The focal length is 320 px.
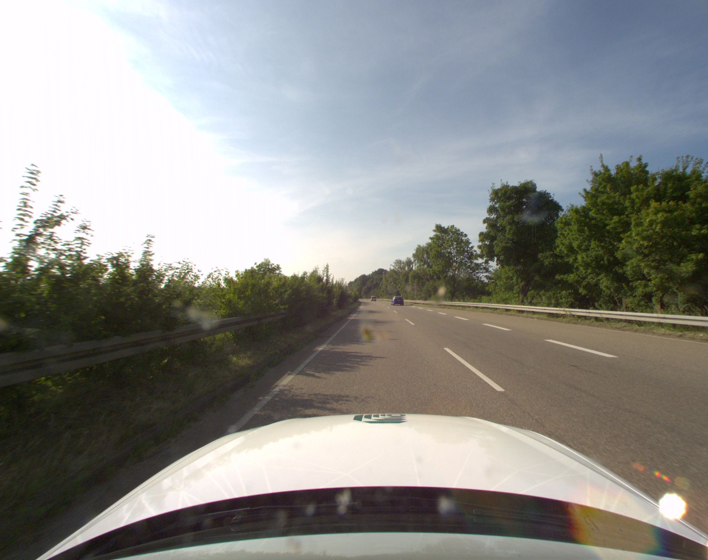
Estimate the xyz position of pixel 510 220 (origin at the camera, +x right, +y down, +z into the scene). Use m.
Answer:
(12.16, -4.48, 23.92)

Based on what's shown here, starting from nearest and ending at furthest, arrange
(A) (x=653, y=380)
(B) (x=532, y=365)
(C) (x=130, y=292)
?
(C) (x=130, y=292)
(A) (x=653, y=380)
(B) (x=532, y=365)

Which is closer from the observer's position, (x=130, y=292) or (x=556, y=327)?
(x=130, y=292)

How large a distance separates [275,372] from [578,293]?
79.1ft

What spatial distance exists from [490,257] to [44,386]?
27.9 m

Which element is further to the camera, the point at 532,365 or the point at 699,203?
the point at 699,203

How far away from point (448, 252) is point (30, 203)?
1550 inches

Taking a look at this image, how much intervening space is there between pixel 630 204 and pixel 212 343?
19236mm

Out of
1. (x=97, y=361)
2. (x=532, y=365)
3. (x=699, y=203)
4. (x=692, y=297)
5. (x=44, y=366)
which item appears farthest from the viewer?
(x=699, y=203)

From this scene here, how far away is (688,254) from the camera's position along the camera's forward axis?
40.4 feet

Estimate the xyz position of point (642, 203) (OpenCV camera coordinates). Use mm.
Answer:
(14520, -3797, 15130)

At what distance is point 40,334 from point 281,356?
5022 millimetres

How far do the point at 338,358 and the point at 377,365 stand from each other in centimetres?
136

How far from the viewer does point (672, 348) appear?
26.1ft

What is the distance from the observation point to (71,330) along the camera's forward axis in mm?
3312

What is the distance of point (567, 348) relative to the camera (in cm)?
853

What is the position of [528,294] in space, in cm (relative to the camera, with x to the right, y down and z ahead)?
(1461, 120, 2554)

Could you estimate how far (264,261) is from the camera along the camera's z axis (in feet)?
232

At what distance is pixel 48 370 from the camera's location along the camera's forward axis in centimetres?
348

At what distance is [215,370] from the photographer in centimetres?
577

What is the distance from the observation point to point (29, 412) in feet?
11.4

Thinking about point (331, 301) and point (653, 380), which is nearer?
point (653, 380)

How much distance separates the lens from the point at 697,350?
7680mm
